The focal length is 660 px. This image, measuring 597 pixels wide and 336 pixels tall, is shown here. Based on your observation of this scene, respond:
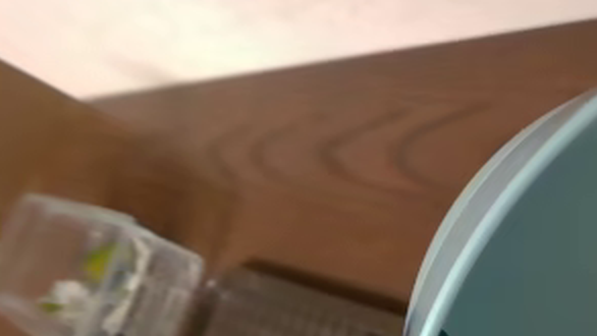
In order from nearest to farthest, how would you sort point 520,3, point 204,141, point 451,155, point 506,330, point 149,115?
point 506,330
point 520,3
point 451,155
point 204,141
point 149,115

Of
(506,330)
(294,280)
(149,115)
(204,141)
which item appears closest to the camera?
(506,330)

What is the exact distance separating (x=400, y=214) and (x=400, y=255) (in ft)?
0.112

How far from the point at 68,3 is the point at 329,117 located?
36.0 centimetres

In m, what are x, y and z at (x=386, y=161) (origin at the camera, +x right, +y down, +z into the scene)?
(0.075, -0.005, 0.551)

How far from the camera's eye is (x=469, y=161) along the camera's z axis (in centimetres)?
48.2

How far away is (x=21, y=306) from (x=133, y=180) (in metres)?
0.210

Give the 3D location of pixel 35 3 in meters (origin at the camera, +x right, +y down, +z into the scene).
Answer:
(-0.312, -0.200, 0.836)

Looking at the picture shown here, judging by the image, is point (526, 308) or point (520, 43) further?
point (520, 43)

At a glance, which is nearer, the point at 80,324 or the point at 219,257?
the point at 80,324

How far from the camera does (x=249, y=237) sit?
25.73 inches

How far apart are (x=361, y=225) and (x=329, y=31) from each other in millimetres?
191

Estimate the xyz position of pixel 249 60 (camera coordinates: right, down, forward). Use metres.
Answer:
(-0.052, -0.122, 0.756)

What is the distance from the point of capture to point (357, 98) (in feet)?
2.020

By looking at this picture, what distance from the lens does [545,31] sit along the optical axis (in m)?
0.476

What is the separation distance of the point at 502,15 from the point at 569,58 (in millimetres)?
64

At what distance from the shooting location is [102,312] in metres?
0.617

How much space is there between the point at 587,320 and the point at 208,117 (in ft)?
2.359

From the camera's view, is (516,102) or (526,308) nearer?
(526,308)

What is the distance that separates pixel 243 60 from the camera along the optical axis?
0.761 metres

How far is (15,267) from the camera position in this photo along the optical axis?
0.860m

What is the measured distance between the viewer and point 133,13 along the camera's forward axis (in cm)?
74.7

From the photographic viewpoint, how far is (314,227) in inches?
23.03
